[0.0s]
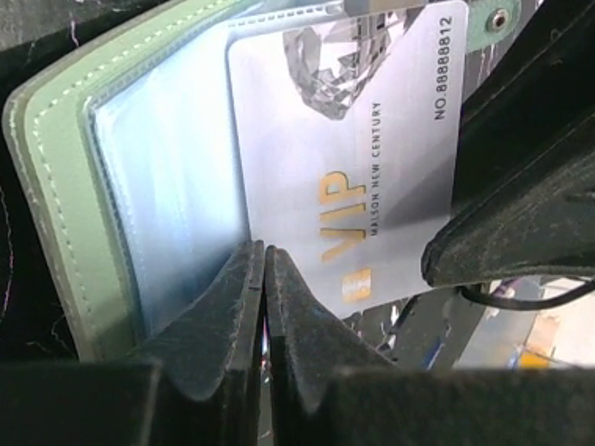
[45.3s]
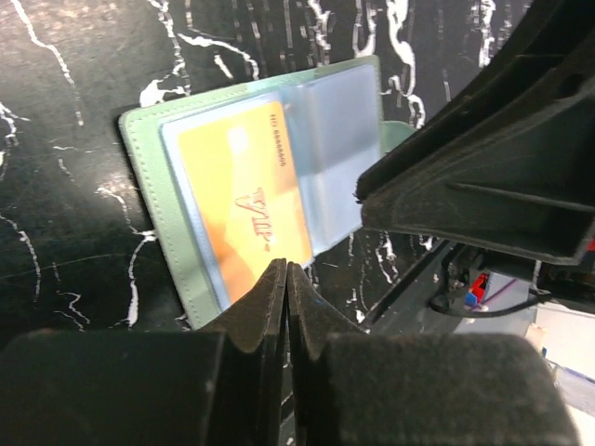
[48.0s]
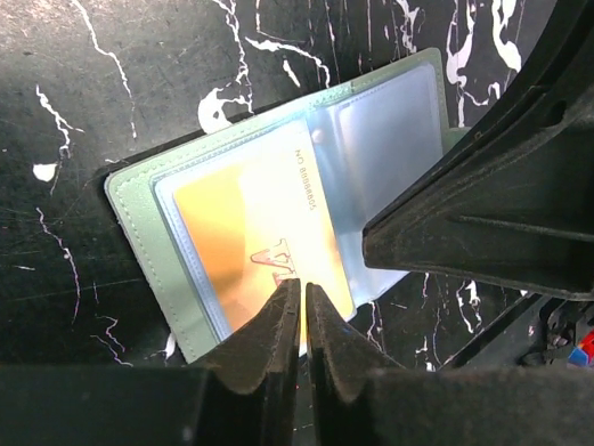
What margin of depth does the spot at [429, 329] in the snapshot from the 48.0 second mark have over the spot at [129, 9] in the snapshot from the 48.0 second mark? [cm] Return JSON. {"value_cm": 13.0}
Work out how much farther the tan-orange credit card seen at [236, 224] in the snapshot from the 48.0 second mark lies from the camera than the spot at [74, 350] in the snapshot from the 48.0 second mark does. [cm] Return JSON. {"value_cm": 2.3}
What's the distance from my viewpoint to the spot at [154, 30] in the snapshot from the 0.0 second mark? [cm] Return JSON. {"value_cm": 10.3}
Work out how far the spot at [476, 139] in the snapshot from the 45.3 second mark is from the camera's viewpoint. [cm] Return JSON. {"value_cm": 12.5}
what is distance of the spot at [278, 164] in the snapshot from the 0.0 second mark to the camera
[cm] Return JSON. {"value_cm": 13.8}
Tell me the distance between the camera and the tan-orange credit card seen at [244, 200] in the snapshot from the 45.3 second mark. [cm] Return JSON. {"value_cm": 16.7}
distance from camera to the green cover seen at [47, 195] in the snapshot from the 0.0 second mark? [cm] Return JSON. {"value_cm": 8.9}
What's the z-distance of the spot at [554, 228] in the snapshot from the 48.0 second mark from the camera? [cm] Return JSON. {"value_cm": 14.3}
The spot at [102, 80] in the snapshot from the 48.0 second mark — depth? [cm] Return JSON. {"value_cm": 13.4}
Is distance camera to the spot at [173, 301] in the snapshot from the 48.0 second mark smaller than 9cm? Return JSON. {"value": false}
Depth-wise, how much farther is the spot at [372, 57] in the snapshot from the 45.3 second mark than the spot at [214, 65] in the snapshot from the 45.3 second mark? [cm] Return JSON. {"value_cm": 6.8}
